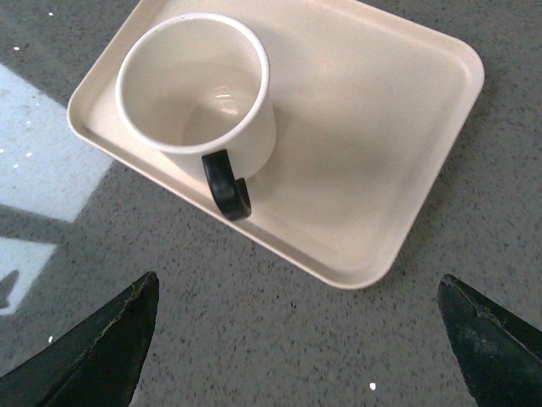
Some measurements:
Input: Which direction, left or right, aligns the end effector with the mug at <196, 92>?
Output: Left
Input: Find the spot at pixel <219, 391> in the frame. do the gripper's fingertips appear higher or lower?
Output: Higher
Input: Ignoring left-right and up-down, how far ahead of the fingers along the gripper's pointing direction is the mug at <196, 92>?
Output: 20.9 centimeters
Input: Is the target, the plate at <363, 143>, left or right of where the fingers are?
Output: Right
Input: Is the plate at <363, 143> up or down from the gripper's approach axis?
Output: Down
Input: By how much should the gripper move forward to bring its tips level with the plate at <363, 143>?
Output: 18.5 centimeters
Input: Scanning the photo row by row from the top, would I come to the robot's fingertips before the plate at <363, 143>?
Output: No
